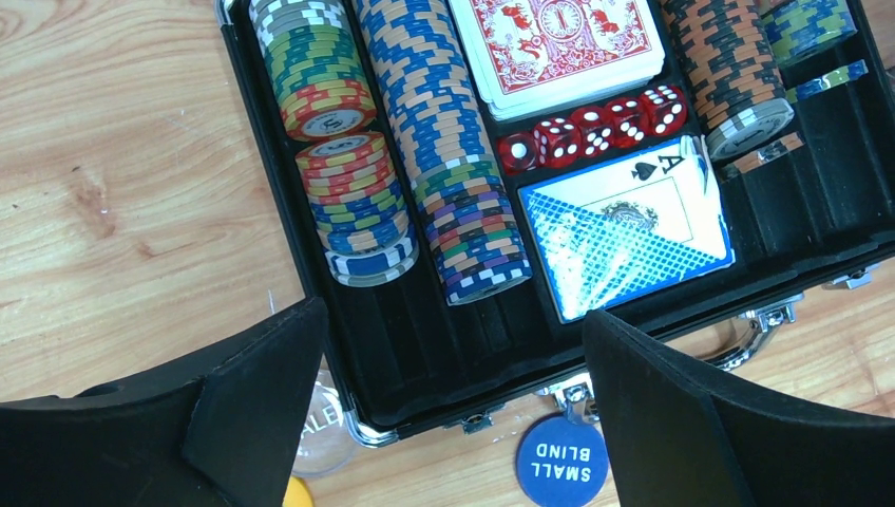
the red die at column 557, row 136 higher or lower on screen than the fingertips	higher
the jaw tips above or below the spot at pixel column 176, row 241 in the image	below
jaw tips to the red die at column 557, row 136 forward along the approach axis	3.7 inches
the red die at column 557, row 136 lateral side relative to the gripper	right
